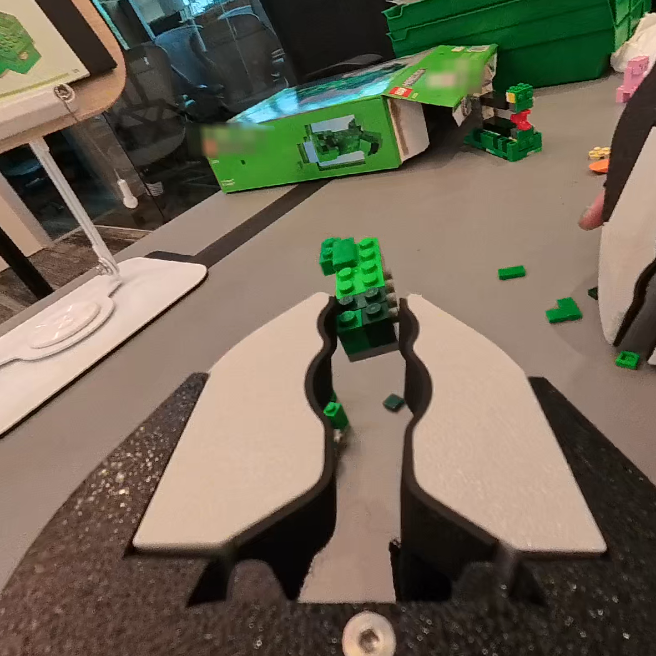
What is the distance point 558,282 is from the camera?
253 mm

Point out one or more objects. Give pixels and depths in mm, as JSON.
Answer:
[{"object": "green box", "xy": [322, 139], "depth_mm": 502}, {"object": "tile", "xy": [627, 359], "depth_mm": 194}, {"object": "small built model", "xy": [506, 127], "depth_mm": 412}, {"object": "white stand", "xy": [62, 334], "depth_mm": 396}]

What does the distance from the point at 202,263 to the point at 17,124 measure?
172 millimetres

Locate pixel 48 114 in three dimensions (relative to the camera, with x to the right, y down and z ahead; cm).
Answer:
(-20.3, -15.8, 35.1)

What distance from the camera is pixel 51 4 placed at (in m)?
0.37

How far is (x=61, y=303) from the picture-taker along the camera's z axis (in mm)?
480

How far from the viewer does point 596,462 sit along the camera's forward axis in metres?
0.07

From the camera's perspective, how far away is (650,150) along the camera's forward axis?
17.4cm

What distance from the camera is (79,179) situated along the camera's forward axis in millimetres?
3931

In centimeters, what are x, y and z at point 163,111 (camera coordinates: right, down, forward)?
(-107.3, -144.5, 311.6)

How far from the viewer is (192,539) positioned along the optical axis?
0.07 metres

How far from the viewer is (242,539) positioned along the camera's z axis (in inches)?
2.55
